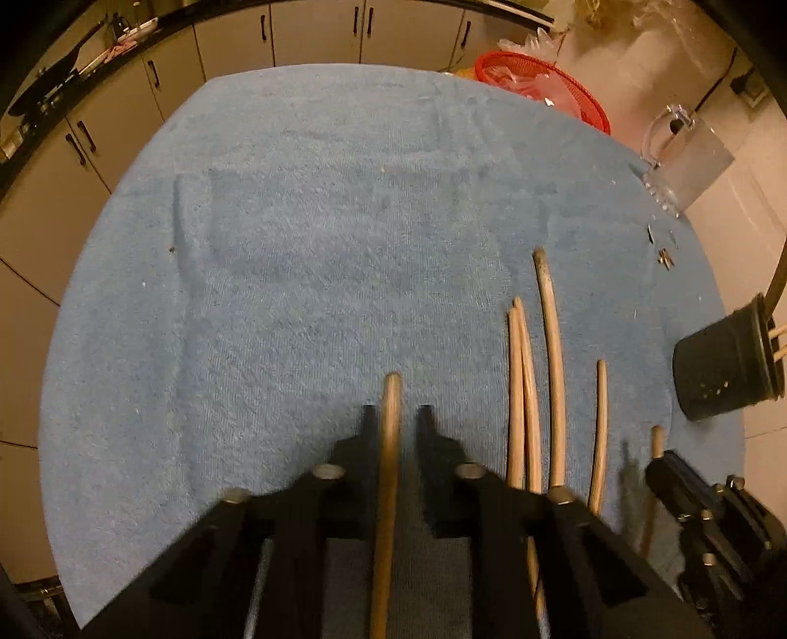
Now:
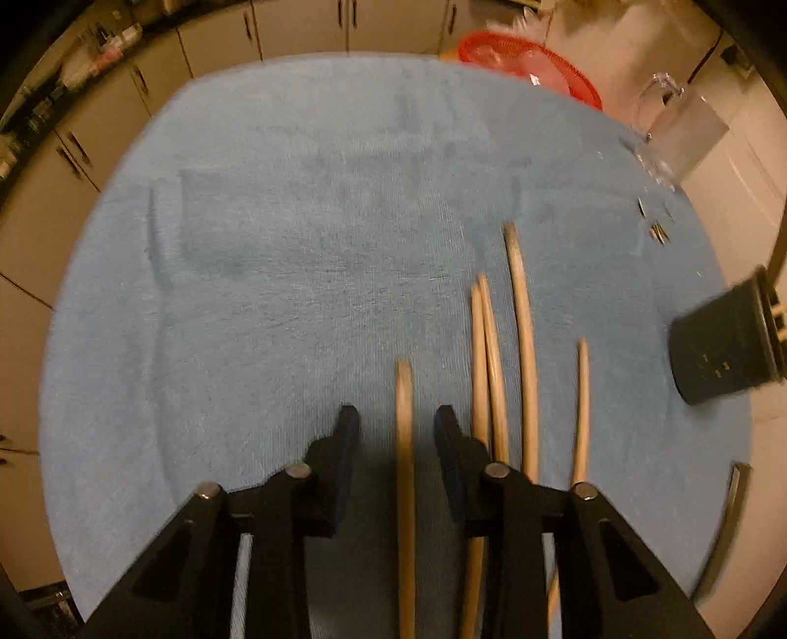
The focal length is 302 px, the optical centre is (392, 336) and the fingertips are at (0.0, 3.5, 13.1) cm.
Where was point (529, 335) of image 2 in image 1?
[559, 357]
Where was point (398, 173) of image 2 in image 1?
[436, 191]
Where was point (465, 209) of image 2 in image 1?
[499, 232]
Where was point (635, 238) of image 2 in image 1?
[645, 264]
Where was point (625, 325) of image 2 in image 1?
[637, 347]
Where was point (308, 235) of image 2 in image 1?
[351, 248]
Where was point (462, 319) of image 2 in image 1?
[500, 341]
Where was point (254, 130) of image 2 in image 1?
[287, 133]
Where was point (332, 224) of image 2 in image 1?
[375, 239]
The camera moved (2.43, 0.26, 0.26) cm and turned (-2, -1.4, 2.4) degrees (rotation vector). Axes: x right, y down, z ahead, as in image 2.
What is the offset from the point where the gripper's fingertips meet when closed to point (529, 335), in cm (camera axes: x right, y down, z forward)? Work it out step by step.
In image 1: (559, 357)
Lens distortion: too large to triangulate
Depth ≈ 14.0 cm
Right of the camera ≈ 6.8 cm
Down from the camera ≈ 0.0 cm
Offset = (right, down, depth) - fingertips = (6.8, 0.0, 14.0) - (0.0, 3.5, 13.1) = (6.8, -3.5, 0.9) cm
Between the fingers? no
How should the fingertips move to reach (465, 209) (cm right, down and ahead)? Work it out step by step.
In image 1: (499, 232)
Lens distortion: too large to triangulate
Depth ≈ 16.4 cm
Right of the camera ≈ 4.3 cm
Down from the camera ≈ -7.5 cm
Offset = (right, down, depth) - fingertips = (4.3, -7.5, 16.4) - (0.0, 3.5, 13.1) = (4.3, -11.0, 3.3) cm
Between the fingers? no
